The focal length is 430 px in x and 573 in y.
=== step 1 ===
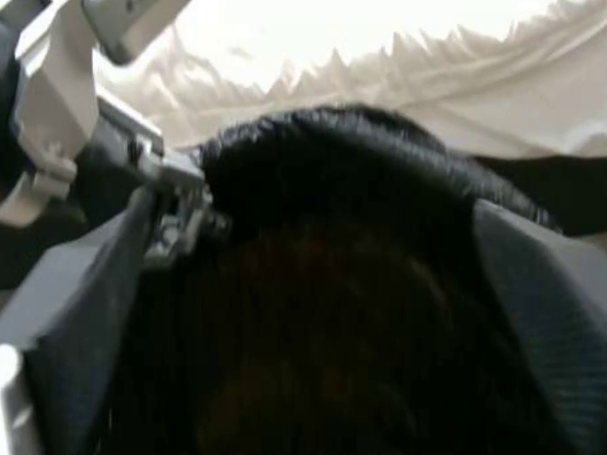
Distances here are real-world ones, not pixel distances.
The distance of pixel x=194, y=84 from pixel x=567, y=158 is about 28.1 inches.
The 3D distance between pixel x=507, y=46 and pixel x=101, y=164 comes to 27.6 inches.
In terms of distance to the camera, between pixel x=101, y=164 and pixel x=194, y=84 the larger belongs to pixel x=194, y=84.
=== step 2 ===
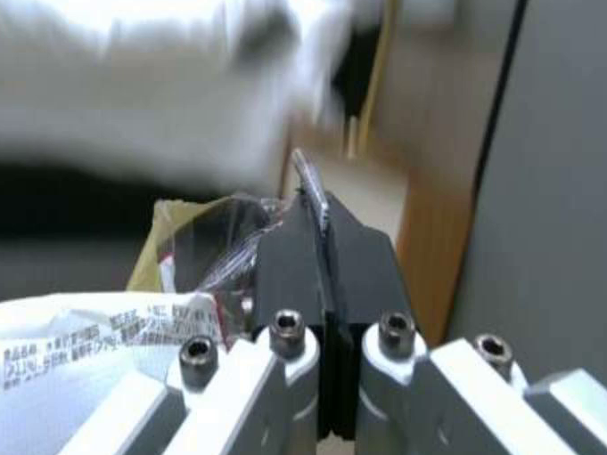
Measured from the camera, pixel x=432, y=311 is 43.4 inches away.
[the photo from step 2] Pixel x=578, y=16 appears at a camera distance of 40.8 inches.
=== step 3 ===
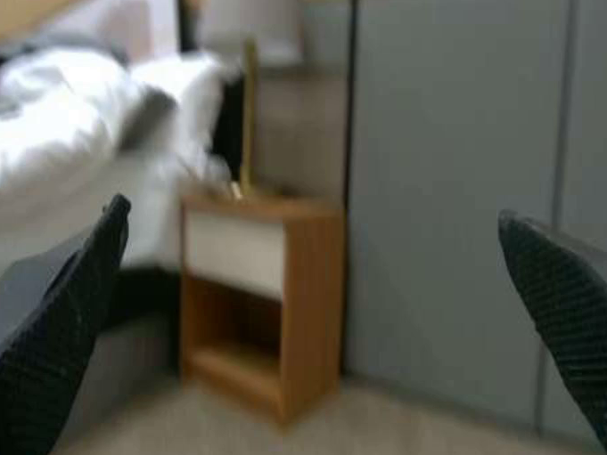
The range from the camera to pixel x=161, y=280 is 50.3 inches.
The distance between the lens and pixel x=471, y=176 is 47.4 inches.
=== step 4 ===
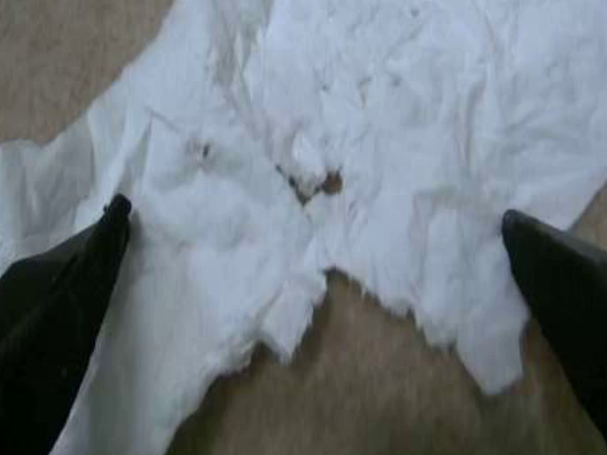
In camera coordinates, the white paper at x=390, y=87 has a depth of 4.9 inches.
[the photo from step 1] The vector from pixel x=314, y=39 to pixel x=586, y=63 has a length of 20.8 inches.
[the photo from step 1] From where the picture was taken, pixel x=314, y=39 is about 25.6 inches away.
